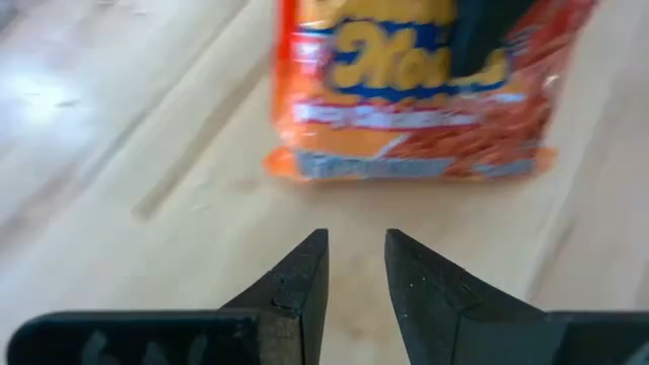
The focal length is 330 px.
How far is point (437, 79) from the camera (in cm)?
12.4
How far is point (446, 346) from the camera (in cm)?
6.3
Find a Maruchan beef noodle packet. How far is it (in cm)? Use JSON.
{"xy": [390, 111], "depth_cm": 13.0}
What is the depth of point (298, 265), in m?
0.078
